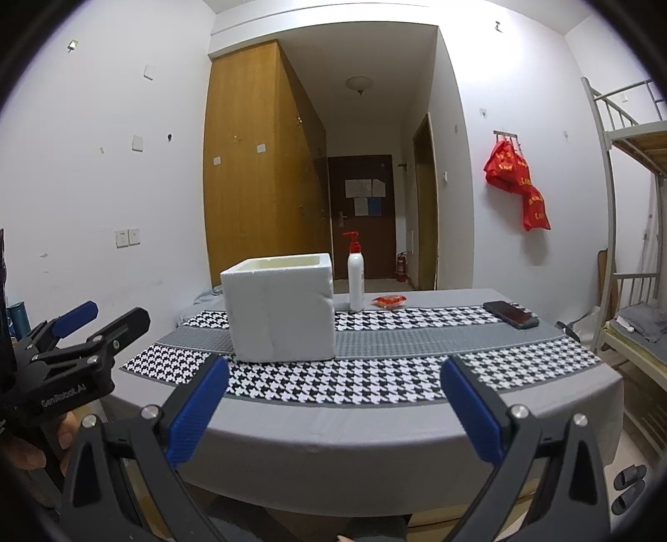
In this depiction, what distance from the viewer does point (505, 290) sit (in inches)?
56.91

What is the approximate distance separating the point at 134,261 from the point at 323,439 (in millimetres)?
1337

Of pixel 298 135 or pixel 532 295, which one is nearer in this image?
pixel 532 295

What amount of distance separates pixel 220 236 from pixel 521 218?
211.4 centimetres

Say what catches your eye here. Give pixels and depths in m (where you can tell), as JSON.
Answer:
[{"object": "small red packet", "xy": [389, 301], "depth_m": 0.648}, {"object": "bunk bed", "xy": [611, 208]}, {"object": "black phone", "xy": [511, 313], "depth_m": 0.508}, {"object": "white pump bottle", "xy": [356, 277], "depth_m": 0.628}]

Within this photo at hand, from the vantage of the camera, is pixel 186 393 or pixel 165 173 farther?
pixel 165 173

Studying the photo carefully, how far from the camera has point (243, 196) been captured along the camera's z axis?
1628 millimetres

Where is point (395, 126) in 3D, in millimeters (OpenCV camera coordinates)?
(1023, -2608, 3571)

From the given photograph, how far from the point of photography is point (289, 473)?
0.249 metres

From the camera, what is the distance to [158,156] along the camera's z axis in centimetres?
112.0

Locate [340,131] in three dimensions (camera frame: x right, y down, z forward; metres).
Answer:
(0.105, -2.537, 3.719)

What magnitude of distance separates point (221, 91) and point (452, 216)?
6.821 feet

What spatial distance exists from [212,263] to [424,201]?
7.853 ft

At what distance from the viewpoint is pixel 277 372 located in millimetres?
393

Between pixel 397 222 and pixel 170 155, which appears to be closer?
pixel 170 155

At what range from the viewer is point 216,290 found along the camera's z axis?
1749 mm

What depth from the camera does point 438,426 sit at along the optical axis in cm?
24.6

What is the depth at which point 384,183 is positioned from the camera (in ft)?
12.642
